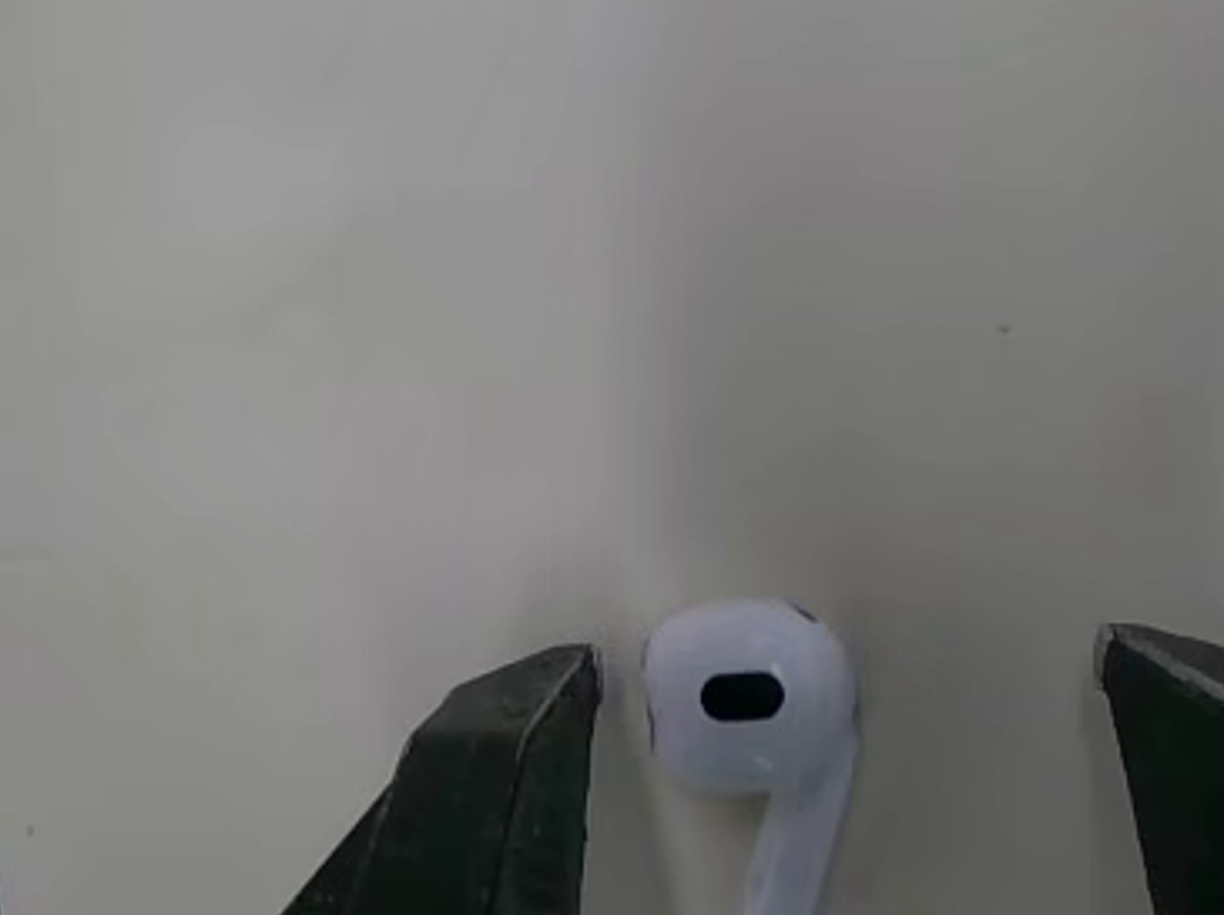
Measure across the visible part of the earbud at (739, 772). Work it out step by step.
Real span: about 1.5 cm
Edge pixels: (675, 772), (853, 772)
Apparent span = 853 - 675 = 178 px
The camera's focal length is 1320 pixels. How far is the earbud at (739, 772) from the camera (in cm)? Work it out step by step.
Distance from the camera = focal length * real span / apparent span = 1320 * 1.5 / 178 = 11.1 cm
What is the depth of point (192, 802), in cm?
10.9
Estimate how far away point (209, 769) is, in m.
0.11
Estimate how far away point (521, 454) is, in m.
0.10
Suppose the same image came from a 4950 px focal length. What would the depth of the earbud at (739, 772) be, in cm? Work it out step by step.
Distance from the camera = focal length * real span / apparent span = 4950 * 1.5 / 178 = 41.7 cm
